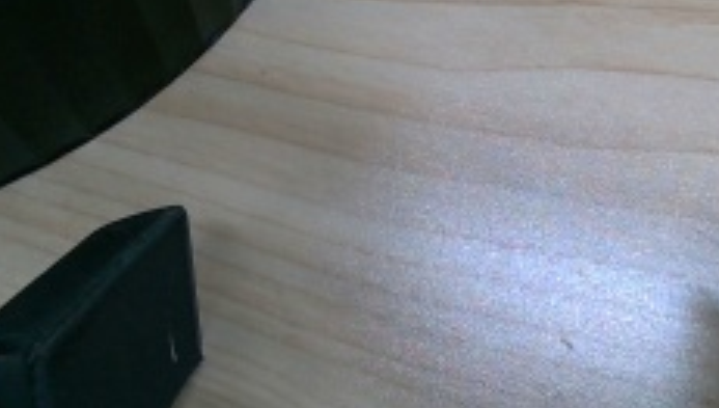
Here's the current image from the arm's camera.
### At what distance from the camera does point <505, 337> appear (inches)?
3.9 in.

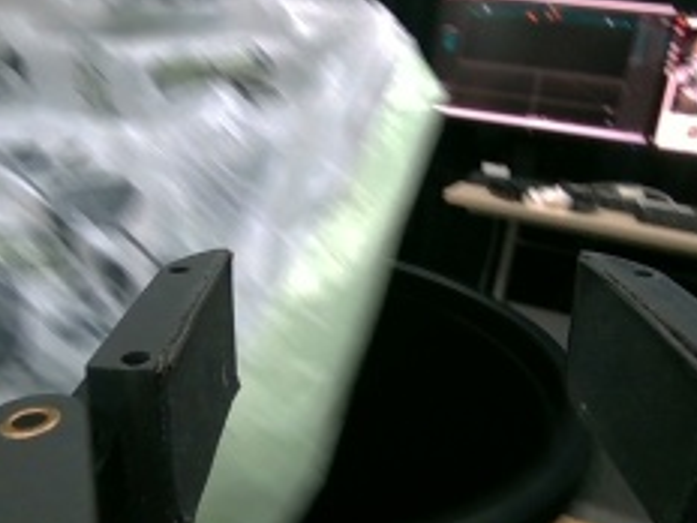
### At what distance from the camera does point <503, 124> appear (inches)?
71.4 in.

